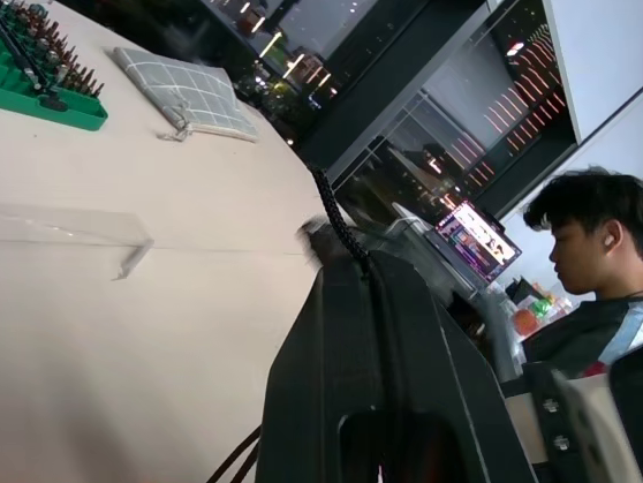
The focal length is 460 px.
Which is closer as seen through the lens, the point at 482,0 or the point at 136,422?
the point at 136,422

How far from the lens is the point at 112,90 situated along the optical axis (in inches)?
17.46

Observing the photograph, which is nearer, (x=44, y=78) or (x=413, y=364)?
(x=413, y=364)

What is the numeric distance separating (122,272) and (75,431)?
0.331ft

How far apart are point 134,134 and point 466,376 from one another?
40.6 cm

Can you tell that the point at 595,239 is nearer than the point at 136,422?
No

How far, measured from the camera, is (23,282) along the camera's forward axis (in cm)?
20.0

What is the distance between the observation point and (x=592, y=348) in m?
0.757

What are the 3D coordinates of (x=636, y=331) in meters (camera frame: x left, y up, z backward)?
(-0.521, -0.149, -0.748)

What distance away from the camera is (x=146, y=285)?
25.8 centimetres

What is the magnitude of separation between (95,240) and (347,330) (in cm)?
22.8

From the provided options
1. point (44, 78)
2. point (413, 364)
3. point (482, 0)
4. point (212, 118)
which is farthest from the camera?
point (482, 0)

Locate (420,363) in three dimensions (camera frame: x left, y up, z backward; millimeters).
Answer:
(-13, -17, -62)

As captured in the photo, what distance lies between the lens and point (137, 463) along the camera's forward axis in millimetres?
175

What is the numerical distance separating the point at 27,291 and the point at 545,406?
212mm

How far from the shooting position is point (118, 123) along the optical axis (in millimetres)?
397

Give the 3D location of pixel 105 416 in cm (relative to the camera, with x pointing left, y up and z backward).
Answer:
(8.6, -7.0, -18.1)

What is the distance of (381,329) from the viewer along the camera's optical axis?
68 mm

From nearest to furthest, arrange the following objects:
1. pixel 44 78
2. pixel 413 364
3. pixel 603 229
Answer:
1. pixel 413 364
2. pixel 44 78
3. pixel 603 229

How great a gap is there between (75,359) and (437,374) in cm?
17.9

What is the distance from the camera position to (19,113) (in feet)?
0.980

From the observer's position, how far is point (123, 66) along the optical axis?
0.499 m

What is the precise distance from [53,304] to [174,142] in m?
0.287
